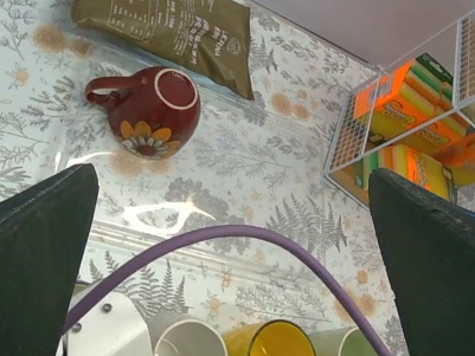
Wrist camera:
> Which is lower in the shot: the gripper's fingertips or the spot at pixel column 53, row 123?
In the shot, the gripper's fingertips appear lower than the spot at pixel column 53, row 123.
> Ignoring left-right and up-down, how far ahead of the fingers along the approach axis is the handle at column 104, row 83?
Approx. 0.296 m.
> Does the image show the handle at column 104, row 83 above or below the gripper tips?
The handle at column 104, row 83 appears above the gripper tips in the image.
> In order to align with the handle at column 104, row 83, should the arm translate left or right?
I'd say left.
